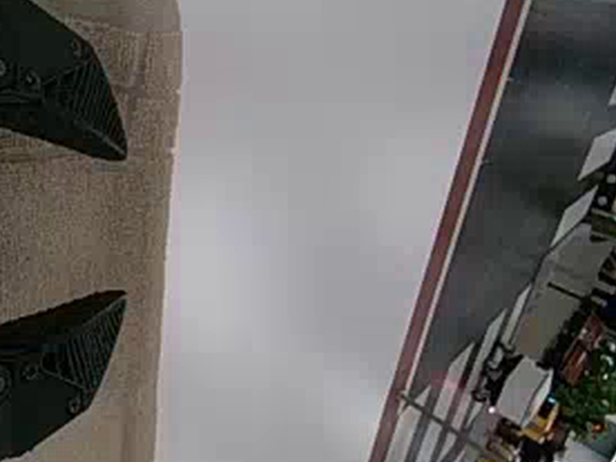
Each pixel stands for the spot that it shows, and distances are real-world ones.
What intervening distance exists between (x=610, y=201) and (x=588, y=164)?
6.745 feet

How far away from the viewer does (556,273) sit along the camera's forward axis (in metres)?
6.929

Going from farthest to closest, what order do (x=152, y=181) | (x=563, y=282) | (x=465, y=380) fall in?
(x=563, y=282) > (x=465, y=380) > (x=152, y=181)

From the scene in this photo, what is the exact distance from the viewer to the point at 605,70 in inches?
187.61

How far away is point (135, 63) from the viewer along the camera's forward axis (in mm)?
217

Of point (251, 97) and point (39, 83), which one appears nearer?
point (39, 83)

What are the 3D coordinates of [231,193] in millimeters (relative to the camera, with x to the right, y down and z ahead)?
(-47, -23, 296)

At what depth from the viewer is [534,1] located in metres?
2.741

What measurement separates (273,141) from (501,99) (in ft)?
9.847

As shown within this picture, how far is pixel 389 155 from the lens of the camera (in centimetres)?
42.9

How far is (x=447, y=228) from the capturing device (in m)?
3.091

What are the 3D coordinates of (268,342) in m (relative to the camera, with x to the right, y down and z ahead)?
(-0.032, 0.092, 0.398)

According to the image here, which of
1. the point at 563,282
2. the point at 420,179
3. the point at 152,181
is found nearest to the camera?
the point at 152,181

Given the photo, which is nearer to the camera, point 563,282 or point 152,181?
point 152,181

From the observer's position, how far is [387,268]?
1.706ft

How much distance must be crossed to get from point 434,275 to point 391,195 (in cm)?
289.5

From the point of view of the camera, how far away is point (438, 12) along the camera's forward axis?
15.63 inches

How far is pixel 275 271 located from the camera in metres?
0.365

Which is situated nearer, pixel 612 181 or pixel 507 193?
pixel 507 193

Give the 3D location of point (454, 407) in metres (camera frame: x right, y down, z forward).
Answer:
(1.603, 1.936, 5.342)

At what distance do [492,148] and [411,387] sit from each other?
193.1 cm

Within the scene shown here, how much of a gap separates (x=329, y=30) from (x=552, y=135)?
4432 millimetres

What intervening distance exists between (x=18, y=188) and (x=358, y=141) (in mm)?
247
